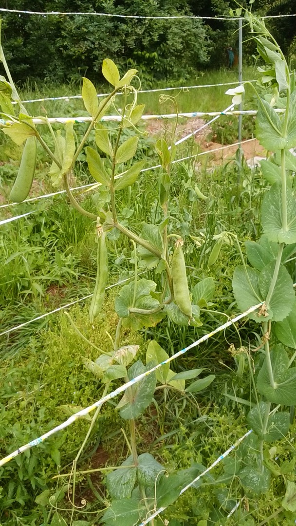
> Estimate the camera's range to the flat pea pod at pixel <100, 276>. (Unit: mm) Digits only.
534
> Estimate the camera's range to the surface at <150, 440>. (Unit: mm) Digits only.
804
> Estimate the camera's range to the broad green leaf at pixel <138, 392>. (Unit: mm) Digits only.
631
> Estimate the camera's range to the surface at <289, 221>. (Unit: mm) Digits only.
597
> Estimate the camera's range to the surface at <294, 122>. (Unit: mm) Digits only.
574
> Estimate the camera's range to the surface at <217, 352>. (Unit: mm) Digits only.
917
